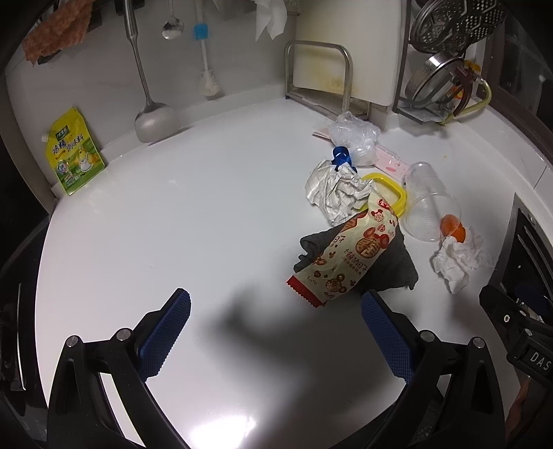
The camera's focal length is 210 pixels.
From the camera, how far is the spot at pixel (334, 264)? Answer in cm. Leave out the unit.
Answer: 15.6
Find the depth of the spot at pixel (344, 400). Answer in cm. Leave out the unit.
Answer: 12.2
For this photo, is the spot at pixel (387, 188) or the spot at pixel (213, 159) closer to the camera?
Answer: spot at pixel (387, 188)
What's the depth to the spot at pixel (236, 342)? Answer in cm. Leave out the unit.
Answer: 15.8
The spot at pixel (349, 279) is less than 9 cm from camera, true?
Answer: no
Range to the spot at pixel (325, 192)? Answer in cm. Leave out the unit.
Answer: 21.2
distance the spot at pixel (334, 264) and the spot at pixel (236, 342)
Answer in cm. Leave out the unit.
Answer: 10.3
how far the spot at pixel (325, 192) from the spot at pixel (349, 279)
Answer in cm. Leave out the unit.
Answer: 10.0
